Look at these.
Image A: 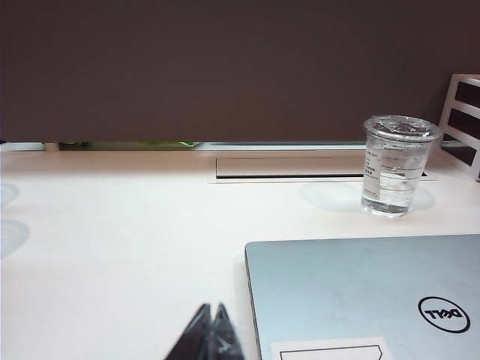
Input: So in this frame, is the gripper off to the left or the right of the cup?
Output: left
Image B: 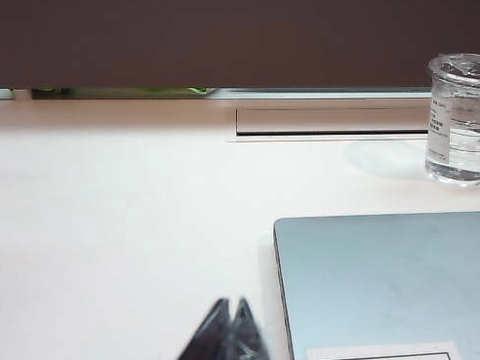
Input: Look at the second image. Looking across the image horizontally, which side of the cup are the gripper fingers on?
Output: left
